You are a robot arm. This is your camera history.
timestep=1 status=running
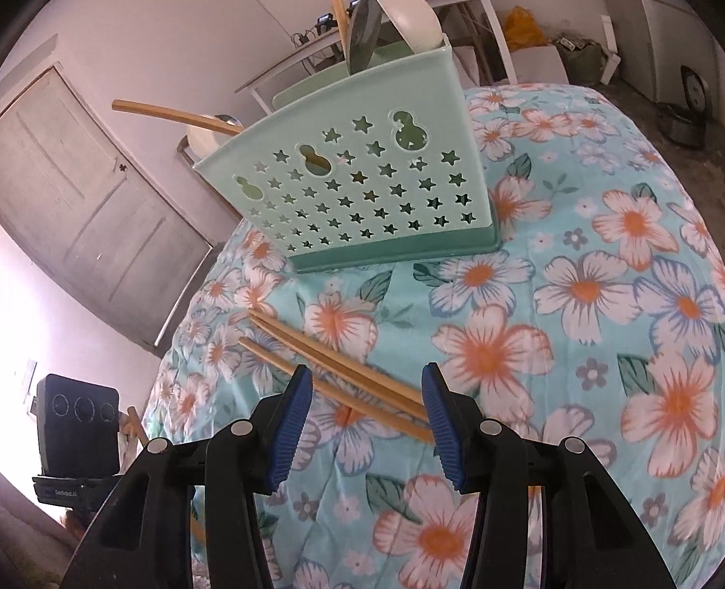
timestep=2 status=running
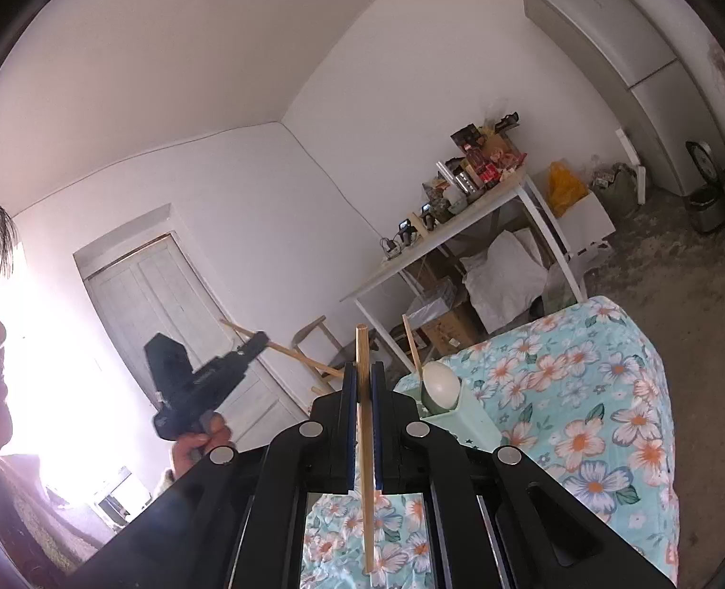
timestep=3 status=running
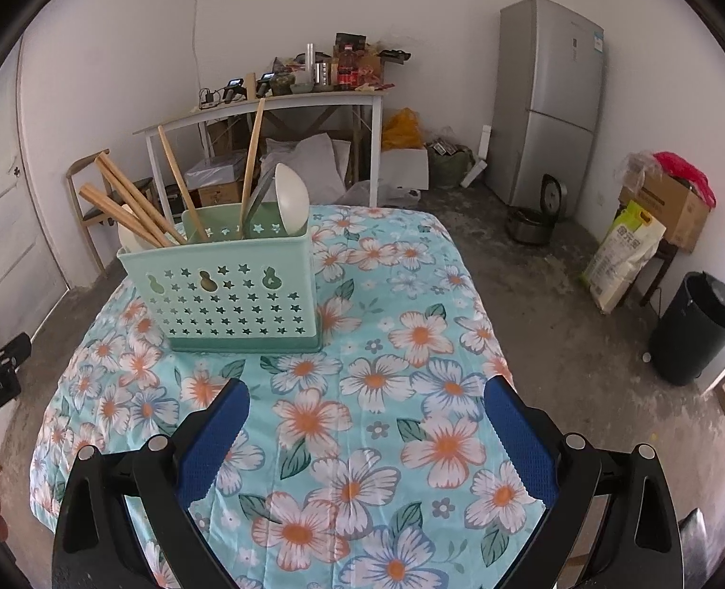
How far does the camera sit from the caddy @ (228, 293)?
23 centimeters.

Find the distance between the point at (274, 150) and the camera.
145 centimeters.

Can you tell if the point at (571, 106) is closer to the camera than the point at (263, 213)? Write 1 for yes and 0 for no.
0

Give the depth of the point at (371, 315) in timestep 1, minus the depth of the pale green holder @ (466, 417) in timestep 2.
-8 centimeters.

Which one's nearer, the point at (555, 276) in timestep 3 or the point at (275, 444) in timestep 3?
The point at (275, 444) in timestep 3.

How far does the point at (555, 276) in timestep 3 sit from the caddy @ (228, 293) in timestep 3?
145 centimeters.

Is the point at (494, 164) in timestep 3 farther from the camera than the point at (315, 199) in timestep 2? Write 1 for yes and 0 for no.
0

